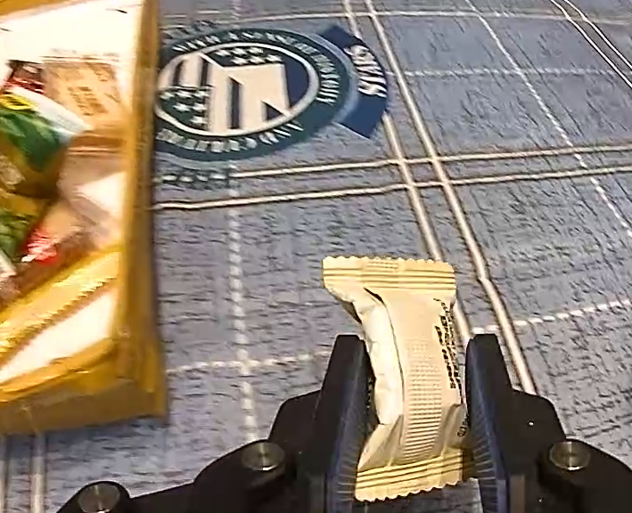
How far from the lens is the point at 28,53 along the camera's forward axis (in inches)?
11.56

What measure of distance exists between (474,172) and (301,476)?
17.2 cm

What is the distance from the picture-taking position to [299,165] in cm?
22.7

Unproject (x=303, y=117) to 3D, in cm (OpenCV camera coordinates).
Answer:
(-0.7, -6.4, 24.9)

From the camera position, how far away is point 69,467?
146mm

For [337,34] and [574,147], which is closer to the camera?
[574,147]

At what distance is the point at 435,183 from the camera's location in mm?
219

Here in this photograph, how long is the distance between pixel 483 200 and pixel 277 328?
9.8cm

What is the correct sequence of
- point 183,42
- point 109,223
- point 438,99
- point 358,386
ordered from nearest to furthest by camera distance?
point 358,386
point 109,223
point 438,99
point 183,42

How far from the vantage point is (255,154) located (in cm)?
23.2

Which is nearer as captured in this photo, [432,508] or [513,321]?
[432,508]

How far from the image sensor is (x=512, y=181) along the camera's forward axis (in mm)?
220

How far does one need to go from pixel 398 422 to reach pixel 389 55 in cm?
22.8

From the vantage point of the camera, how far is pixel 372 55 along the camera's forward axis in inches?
11.21

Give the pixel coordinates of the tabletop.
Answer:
[619,89]

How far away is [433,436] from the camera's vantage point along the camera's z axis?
0.111m

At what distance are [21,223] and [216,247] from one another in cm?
7.2

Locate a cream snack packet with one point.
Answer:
(405, 369)

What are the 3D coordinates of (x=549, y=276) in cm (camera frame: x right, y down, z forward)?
(8.4, 0.8, 18.8)

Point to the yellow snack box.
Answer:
[139, 195]
